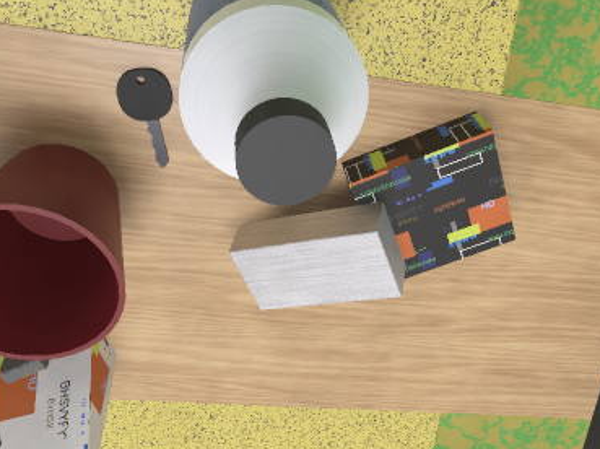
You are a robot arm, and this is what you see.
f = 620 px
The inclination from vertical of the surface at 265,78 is 35 degrees.
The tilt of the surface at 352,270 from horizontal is 20 degrees.
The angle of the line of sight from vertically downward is 35 degrees.
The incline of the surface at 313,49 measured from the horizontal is 55 degrees.
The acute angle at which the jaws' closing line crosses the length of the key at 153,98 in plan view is 83 degrees.
